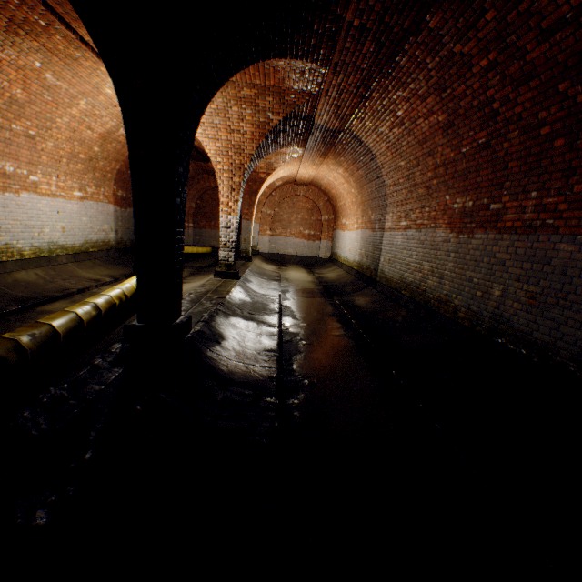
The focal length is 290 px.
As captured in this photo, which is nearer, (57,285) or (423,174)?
(423,174)

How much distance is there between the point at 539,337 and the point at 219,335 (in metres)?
4.32

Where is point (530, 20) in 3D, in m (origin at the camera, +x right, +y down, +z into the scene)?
(2.52, -2.84, 3.06)

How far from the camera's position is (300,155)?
35.8 feet

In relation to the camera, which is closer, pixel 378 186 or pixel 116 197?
pixel 378 186

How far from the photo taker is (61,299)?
6.60m

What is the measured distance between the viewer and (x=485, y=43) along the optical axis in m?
3.58

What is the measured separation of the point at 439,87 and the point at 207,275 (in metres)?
8.31

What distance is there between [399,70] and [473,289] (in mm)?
3844

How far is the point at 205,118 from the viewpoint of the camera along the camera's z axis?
687 centimetres

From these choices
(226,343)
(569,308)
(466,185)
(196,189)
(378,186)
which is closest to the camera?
(569,308)

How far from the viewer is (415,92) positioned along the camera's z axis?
5.10 metres

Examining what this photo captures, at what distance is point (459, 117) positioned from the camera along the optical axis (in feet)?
15.6

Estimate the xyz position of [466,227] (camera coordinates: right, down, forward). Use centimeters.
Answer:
(313, -112, 518)

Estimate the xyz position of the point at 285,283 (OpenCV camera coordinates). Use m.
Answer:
(-0.20, -0.31, 11.50)

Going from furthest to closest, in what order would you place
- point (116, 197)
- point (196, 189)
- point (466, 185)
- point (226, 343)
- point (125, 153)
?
point (196, 189), point (116, 197), point (125, 153), point (466, 185), point (226, 343)

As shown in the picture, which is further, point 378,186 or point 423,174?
point 378,186

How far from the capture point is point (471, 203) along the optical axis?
506cm

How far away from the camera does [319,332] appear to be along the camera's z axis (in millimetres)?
6125

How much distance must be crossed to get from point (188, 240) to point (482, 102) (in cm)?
1662

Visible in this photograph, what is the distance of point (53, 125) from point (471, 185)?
9482 millimetres

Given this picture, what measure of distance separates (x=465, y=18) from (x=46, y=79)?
7.68m

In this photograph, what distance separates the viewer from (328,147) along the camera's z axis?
930 centimetres
